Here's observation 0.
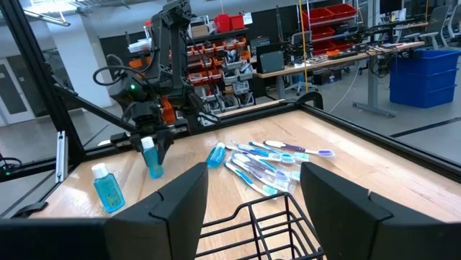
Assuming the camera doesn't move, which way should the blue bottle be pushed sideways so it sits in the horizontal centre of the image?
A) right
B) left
A)
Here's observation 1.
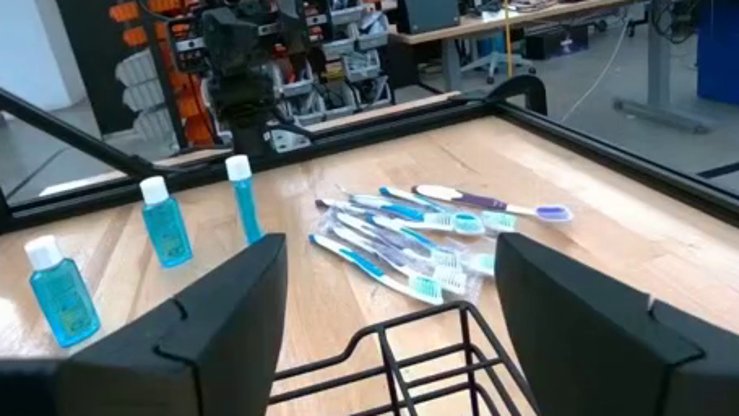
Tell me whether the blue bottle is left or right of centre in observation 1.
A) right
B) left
B)
